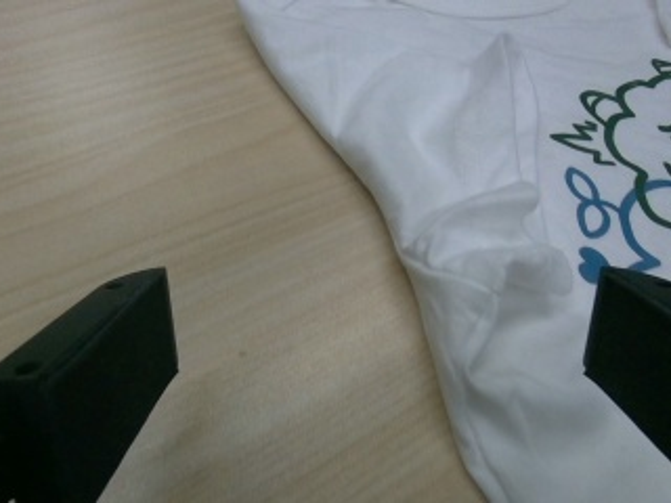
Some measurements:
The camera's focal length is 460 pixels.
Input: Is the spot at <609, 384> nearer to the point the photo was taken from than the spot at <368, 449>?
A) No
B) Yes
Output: B
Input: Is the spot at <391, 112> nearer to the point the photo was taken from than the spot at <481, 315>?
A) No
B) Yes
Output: A
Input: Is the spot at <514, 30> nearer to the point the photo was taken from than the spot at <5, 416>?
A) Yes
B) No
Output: B
